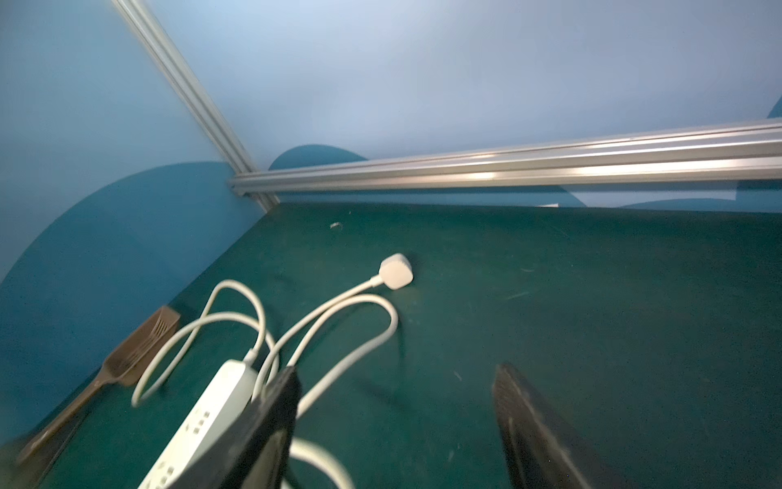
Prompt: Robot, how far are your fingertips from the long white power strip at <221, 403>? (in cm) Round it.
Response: 27

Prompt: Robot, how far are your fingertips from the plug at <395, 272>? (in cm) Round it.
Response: 23

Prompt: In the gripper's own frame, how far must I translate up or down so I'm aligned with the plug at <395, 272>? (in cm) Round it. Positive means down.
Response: 10

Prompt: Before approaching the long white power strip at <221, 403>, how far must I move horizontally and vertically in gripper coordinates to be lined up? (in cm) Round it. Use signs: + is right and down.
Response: -17, 18

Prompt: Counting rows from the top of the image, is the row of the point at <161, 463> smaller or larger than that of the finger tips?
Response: larger

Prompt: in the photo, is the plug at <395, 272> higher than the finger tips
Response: yes

